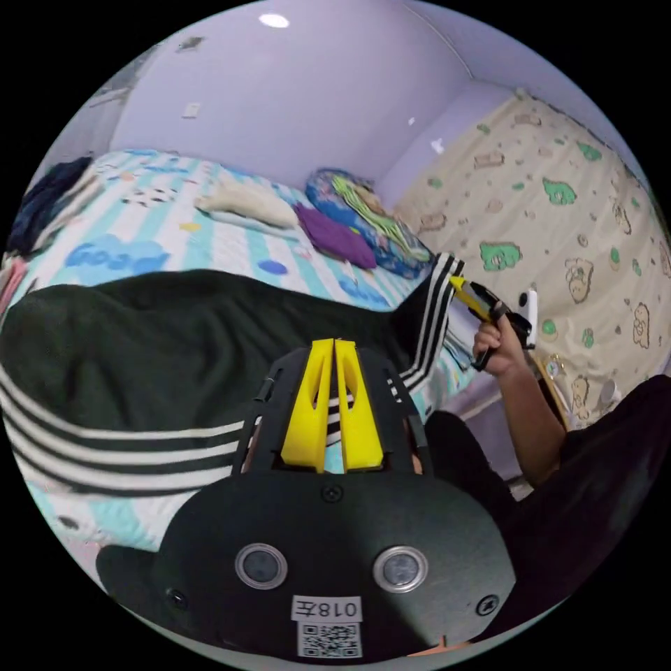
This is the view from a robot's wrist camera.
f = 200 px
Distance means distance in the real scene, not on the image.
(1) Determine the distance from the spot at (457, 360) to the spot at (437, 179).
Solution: Around 146.4 cm.
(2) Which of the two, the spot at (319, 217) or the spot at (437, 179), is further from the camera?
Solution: That would be the spot at (437, 179).
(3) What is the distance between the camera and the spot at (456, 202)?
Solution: 108.9 cm or so.
